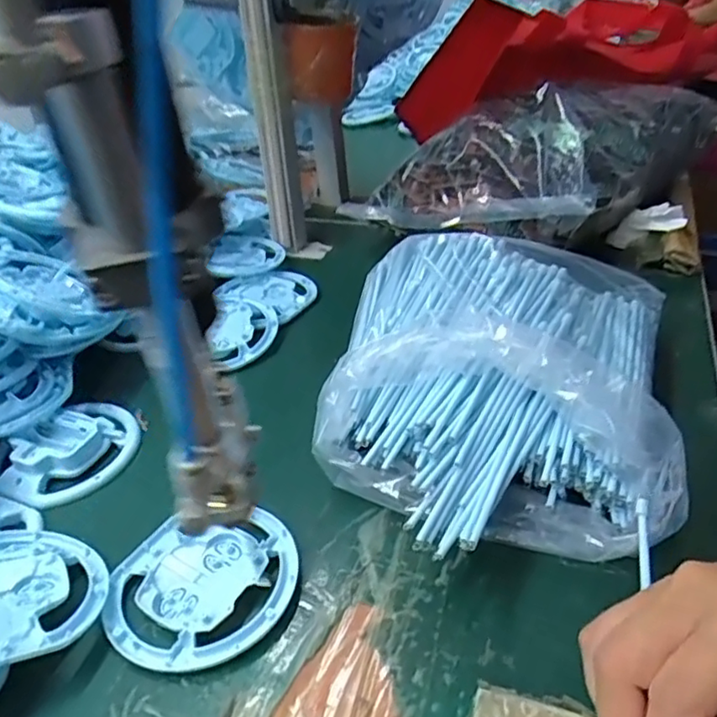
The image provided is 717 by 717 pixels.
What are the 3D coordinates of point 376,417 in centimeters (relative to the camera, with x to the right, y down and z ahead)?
(1.1, 3.7, 39.3)

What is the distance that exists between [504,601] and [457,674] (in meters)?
0.046

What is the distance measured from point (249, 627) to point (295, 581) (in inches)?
1.34

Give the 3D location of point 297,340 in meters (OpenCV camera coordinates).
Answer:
(-0.057, -0.017, 0.580)

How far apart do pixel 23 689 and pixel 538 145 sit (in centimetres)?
59.9

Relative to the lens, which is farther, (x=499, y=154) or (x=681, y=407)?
(x=499, y=154)

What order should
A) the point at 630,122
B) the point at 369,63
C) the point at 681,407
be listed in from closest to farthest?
the point at 681,407, the point at 630,122, the point at 369,63

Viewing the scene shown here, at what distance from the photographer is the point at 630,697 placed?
0.225m

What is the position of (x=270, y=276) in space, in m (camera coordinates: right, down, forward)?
(-0.089, -0.083, 0.636)

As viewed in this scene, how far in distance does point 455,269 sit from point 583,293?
4.26 inches

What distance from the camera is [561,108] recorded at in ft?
2.004

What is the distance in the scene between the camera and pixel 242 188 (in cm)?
74.6

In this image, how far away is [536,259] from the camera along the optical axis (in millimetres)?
470

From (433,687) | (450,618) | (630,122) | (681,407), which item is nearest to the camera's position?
(433,687)

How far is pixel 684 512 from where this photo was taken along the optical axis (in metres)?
0.333

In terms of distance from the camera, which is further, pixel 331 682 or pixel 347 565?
pixel 347 565

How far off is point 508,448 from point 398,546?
86 millimetres

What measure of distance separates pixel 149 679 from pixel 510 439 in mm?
230

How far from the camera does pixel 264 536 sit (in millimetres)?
368

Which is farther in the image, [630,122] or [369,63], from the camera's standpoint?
[369,63]

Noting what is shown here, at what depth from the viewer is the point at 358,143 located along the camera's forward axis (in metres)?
1.113

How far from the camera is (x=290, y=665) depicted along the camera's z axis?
1.019ft

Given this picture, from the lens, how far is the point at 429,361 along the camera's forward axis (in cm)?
40.3
